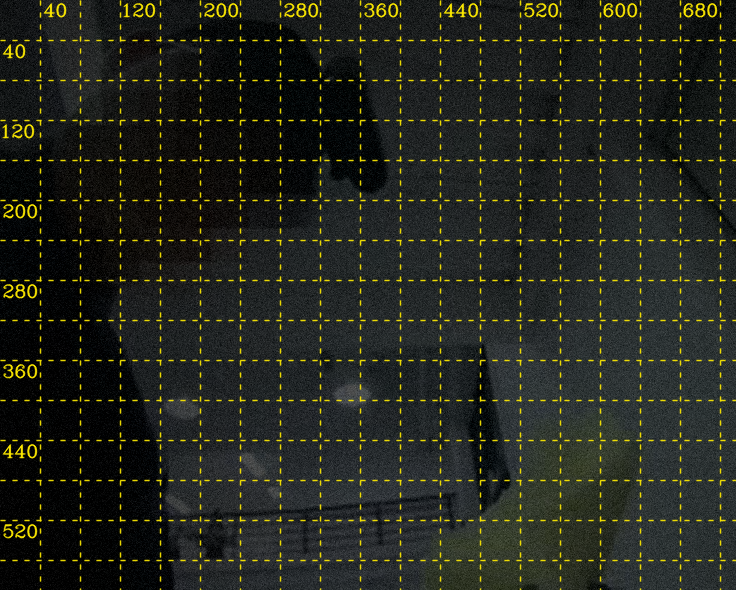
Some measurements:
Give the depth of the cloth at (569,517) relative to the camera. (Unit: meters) 0.09 metres
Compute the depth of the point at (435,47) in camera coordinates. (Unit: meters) 1.56 metres
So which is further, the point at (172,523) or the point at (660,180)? The point at (172,523)
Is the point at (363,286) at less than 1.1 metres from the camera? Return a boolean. False
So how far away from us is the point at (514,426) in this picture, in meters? 2.73 metres
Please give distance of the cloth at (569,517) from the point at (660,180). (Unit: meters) 1.41 metres
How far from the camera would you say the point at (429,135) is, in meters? 1.81 metres
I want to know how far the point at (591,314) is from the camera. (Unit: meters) 1.51 metres
